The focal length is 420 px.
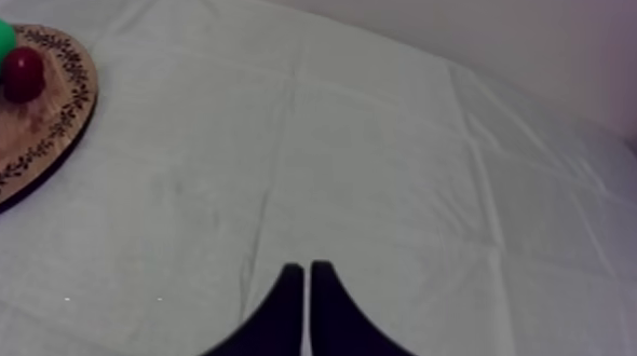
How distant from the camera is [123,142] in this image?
346mm

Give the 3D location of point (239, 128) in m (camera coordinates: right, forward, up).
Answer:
(-0.075, 0.392, 0.047)

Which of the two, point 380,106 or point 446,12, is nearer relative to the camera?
point 380,106

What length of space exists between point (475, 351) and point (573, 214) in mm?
262

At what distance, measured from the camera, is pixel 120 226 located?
289 millimetres

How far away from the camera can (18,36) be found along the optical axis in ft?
1.29

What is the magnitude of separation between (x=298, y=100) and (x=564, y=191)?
348 millimetres

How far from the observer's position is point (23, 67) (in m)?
0.32

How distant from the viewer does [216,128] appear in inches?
15.18

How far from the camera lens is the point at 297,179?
0.37 metres

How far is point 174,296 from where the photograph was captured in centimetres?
26.2

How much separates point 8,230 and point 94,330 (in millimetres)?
113

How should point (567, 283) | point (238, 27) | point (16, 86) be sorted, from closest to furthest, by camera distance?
point (16, 86) → point (567, 283) → point (238, 27)

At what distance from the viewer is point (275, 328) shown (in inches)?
2.84

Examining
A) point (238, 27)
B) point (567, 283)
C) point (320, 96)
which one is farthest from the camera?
point (238, 27)

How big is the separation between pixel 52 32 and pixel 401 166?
0.43 meters

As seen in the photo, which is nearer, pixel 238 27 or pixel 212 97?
pixel 212 97

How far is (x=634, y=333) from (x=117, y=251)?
0.49 metres

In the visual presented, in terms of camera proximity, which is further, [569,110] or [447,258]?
[569,110]

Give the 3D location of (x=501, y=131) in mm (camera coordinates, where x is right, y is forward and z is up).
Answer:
(244, 521, 63)

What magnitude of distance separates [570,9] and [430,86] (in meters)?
0.28

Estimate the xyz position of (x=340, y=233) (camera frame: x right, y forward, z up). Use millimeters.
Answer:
(18, 335, -45)

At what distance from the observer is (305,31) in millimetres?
555
